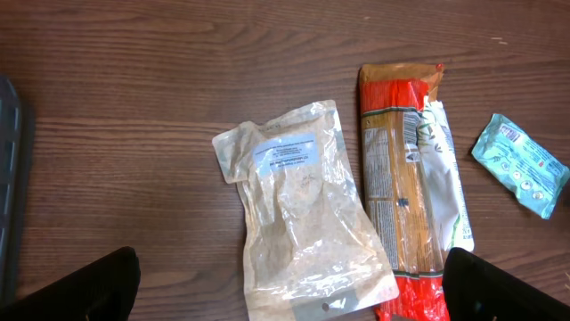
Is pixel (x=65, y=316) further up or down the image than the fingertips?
down
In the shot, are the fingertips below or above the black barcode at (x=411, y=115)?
below
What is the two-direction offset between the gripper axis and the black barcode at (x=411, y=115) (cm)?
right by 13.5 centimeters, then down by 2.1 centimeters
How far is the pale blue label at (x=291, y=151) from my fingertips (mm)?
222 millimeters
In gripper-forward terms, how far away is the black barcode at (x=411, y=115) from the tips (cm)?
23.2 centimeters
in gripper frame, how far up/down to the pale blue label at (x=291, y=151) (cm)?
down by 5.5 centimeters
